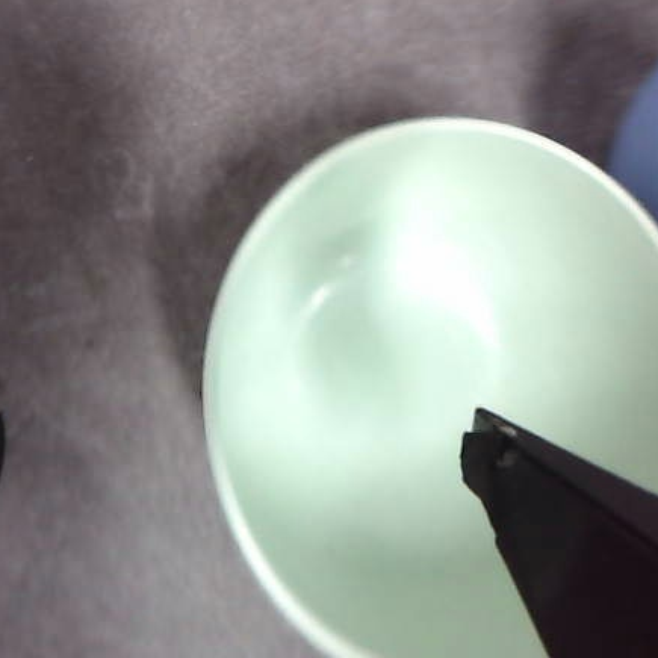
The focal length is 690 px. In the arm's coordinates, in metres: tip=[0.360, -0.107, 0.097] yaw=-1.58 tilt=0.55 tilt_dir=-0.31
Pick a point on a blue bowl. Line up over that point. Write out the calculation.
Blue bowl: pixel (655, 162)
Spot straight below the gripper: (215, 450)
Gap right in the picture ≈ 0.133 m
Gap up in the picture ≈ 0.080 m
Picture right, in the arm's axes = (cos(yaw), sin(yaw)) = (cos(-1.58), sin(-1.58)) = (-0.009, -1.000)
Picture up, in the arm's axes = (-sin(yaw), cos(yaw)) = (1.000, -0.009)
Move = gap right × picture right + gap up × picture up = 0.133 × (-0.009, -1.000) + 0.080 × (1.000, -0.009) = (0.079, -0.134) m
New position = tip + move = (0.360, -0.107) + (0.079, -0.134) = (0.439, -0.241) m
Distance to move = √(0.079² + (-0.134)²) = 0.156 m
Lined up to begin with (within 0.02 m)? 0.156 ≥ 0.02, so no
